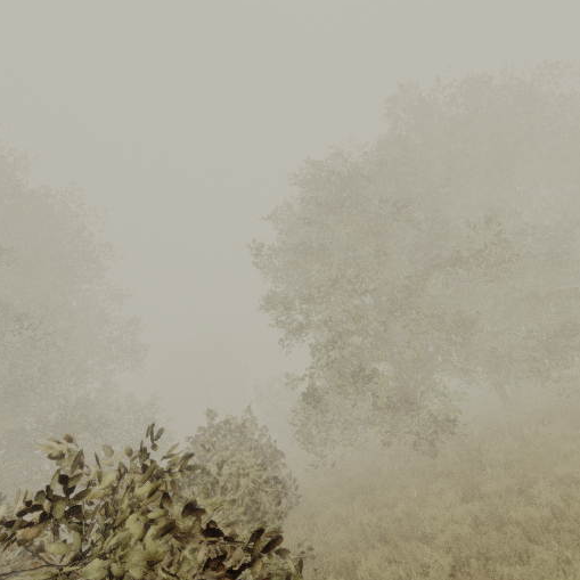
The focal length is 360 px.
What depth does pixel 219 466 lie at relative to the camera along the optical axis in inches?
281

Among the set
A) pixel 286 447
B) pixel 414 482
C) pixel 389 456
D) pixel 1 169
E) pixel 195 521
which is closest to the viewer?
pixel 195 521

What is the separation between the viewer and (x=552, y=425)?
403 inches

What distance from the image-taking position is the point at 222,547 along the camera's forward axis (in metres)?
2.90

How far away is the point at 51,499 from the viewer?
9.17 feet

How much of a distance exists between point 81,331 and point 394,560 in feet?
71.9

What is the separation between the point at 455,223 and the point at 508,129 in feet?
18.8

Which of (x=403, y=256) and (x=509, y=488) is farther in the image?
(x=403, y=256)

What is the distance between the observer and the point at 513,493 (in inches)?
294

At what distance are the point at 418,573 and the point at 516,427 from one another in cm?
699

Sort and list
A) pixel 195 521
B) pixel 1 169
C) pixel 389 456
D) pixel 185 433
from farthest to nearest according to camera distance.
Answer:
1. pixel 185 433
2. pixel 1 169
3. pixel 389 456
4. pixel 195 521

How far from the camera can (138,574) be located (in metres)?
2.41

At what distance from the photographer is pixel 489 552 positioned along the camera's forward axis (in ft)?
18.6

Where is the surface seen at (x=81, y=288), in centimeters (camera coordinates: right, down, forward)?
(-1261, -4, 2274)

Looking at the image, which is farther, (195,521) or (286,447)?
(286,447)

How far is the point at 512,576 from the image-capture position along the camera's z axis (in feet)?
16.2

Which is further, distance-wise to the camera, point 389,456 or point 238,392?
point 238,392

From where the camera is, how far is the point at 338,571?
22.1 ft

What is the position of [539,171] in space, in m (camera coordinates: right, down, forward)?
(12.78, -6.03, 18.19)

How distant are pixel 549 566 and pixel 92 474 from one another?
5.83 metres

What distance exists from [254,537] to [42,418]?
50.0 ft
